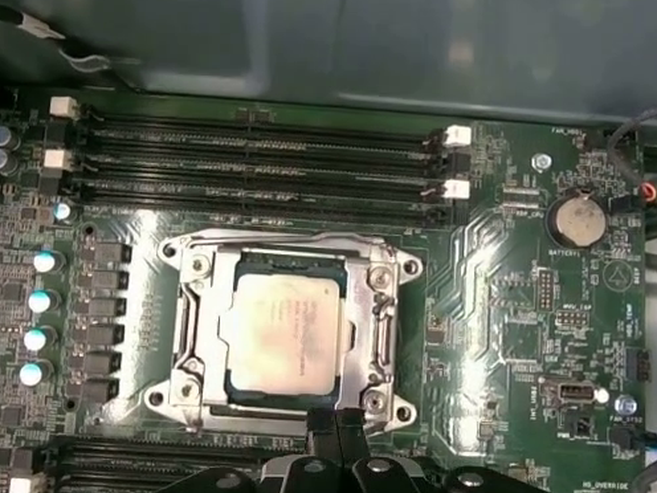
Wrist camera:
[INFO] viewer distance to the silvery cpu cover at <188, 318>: 7.7 inches
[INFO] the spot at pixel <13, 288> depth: 7.7 inches
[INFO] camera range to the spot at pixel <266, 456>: 7.7 inches
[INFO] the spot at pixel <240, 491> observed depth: 4.1 inches
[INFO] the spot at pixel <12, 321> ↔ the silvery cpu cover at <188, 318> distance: 2.7 inches
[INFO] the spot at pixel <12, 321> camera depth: 7.6 inches
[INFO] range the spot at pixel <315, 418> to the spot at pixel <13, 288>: 5.0 inches
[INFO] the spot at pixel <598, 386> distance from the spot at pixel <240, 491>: 6.4 inches
